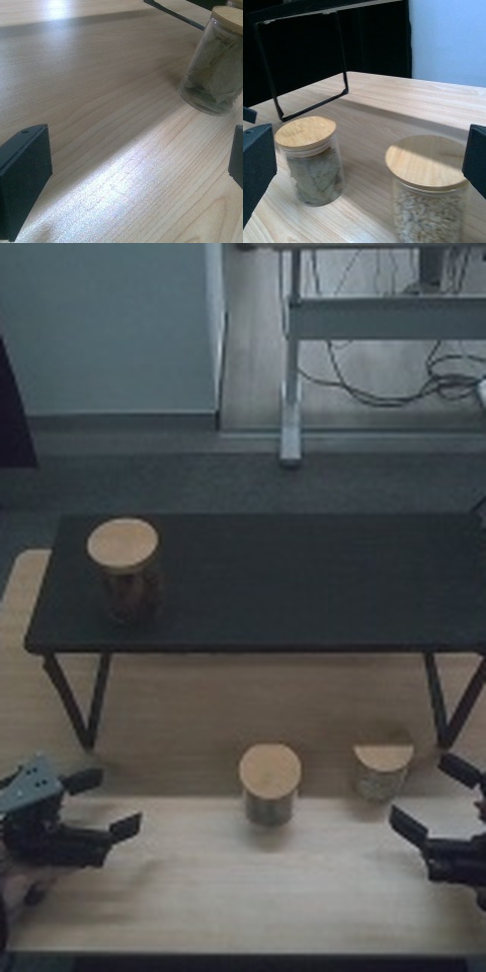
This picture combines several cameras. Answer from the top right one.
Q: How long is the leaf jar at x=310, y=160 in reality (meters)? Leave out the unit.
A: 0.103
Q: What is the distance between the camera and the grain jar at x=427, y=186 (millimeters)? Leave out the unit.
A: 148
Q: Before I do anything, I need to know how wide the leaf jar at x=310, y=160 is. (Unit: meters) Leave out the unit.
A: 0.057
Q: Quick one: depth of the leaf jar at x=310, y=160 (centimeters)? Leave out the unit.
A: 22.4
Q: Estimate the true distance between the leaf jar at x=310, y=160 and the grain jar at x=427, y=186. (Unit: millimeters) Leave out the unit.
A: 120
